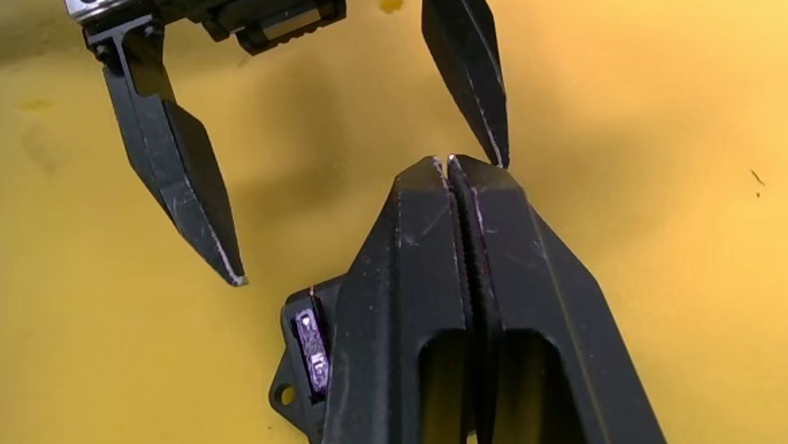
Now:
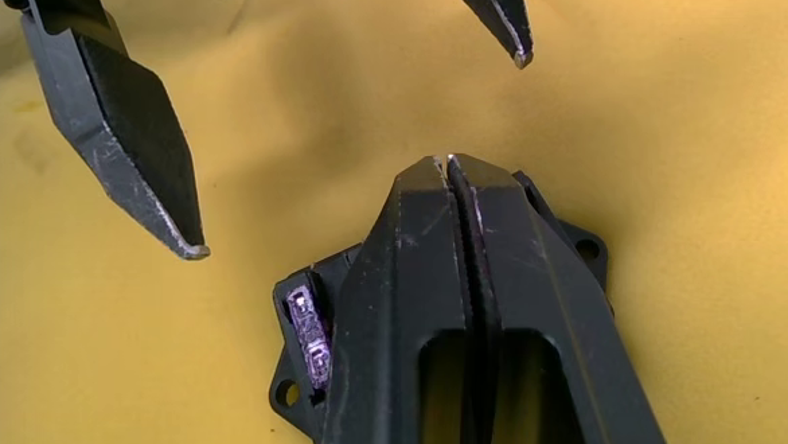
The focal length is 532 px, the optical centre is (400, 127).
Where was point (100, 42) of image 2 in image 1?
[163, 92]
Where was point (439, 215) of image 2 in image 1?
on the gripper
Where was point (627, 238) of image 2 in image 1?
hidden
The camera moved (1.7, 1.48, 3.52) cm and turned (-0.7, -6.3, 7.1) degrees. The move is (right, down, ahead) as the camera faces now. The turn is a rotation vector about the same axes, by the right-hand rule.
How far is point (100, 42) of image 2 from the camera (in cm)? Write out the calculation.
Same point in image 1: (163, 92)
Lens distortion: small
With the camera's turn undone = (163, 92) rotated by (0.7, 6.3, -7.1) degrees = (227, 112)
Disparity in x = 227 − 100 = 127 px
Pixels from centre = 227 − 400 = -173 px
Depth = (focal length × move right − pixels from centre × move ahead) / disparity = (532 × 1.7 − (-173) × 3.52) / 127 = (904.4 − (-608.96)) / 127 = 1513.36 / 127 = 11.9 cm
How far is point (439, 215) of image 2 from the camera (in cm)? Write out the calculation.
Same point in image 1: it moves with the camera, so can't triangulate
Depth ≈ 7.2 cm
